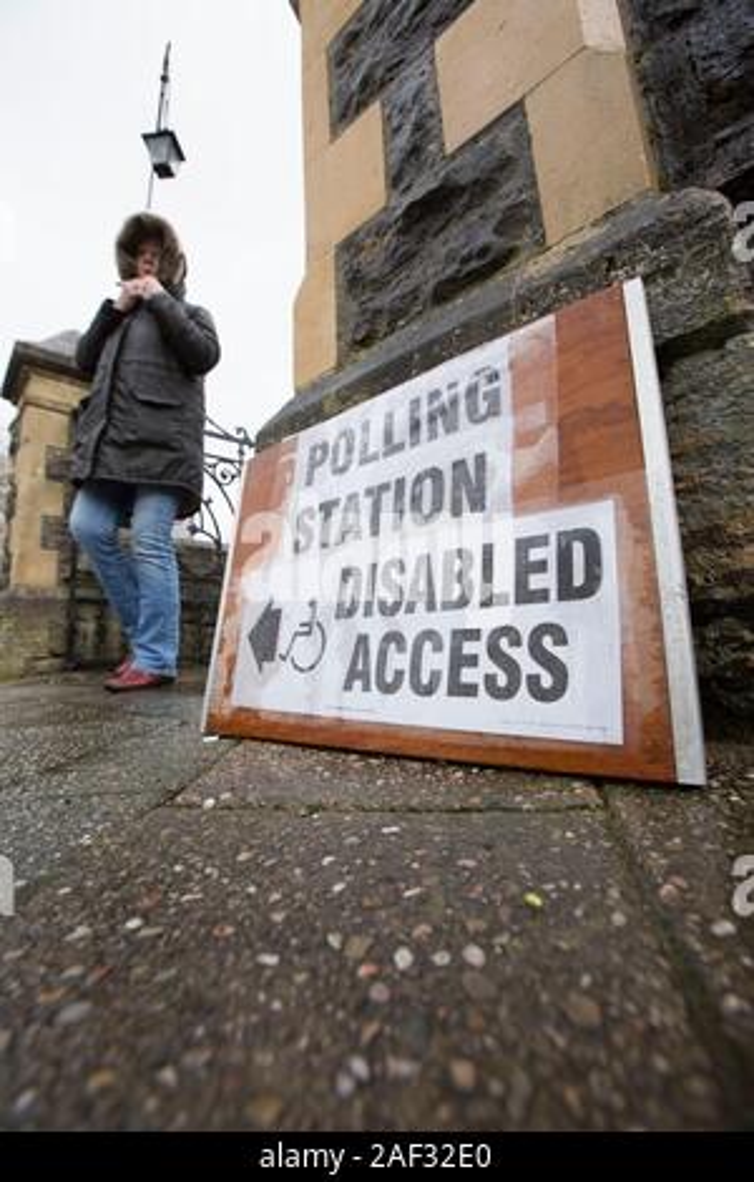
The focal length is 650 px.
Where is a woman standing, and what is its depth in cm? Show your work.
Position in the image: (142, 441)
Edge pixels: (136, 687), (152, 215)
Size in the image = √((152 - 136)² + (687 - 215)²) = 472 px
Actual size ≈ 159.5 cm
Distance = focal length · actual size / size in the image = 650 · 159.5 / 472 = 219.7 cm
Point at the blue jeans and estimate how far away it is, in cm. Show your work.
Position in the image: (134, 567)
Edge pixels: (114, 486), (167, 675)
Size in the image = √((167 - 114)² + (675 - 486)²) = 196 px
Actual size ≈ 65.8 cm
Distance = focal length · actual size / size in the image = 650 · 65.8 / 196 = 218.2 cm
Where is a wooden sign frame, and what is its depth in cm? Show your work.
Position in the image: (551, 476)
Edge pixels: (209, 733), (667, 466)
Size in the image = √((667 - 209)² + (733 - 466)²) = 530 px
Actual size ≈ 92.4 cm
Distance = focal length · actual size / size in the image = 650 · 92.4 / 530 = 113.3 cm
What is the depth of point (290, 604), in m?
1.425
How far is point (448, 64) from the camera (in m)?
1.681
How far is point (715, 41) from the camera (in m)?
1.354
